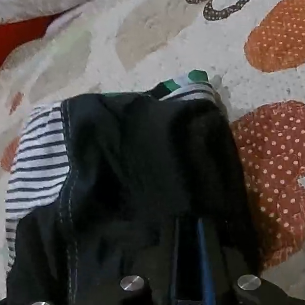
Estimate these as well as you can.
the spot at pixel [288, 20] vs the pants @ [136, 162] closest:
the pants @ [136, 162]
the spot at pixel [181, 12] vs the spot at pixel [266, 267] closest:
the spot at pixel [266, 267]
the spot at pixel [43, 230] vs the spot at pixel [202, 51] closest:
the spot at pixel [43, 230]
